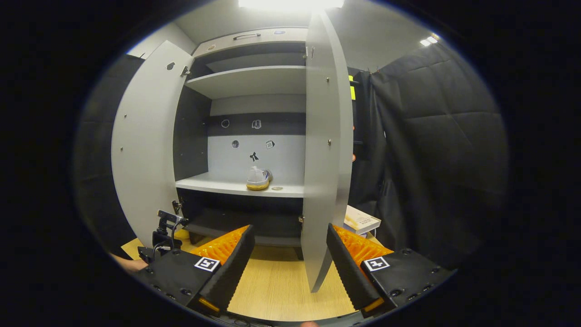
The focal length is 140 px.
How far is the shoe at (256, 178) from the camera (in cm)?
42.0
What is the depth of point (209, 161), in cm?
65.9
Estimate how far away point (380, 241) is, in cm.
82.4
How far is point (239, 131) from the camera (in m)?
0.642
